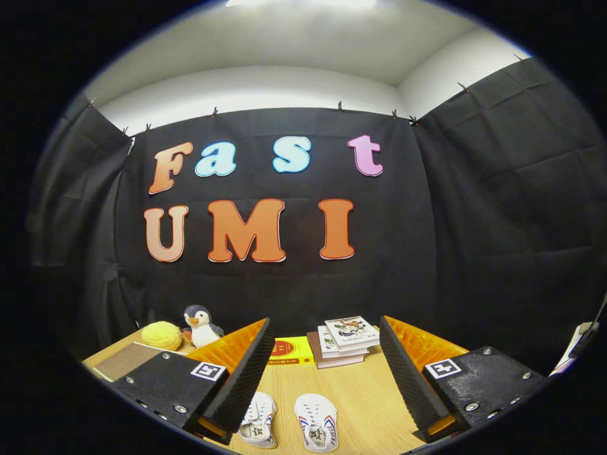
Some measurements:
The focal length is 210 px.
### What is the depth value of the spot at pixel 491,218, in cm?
Around 63.5 cm.

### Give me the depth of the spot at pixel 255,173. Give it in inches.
Around 39.3 in.

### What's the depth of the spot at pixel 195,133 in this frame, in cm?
Around 103.9 cm.

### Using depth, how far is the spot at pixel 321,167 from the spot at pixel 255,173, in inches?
Around 13.2 in.

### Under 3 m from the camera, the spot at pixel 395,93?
Yes.

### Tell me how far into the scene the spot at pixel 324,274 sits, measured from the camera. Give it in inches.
Around 36.6 in.

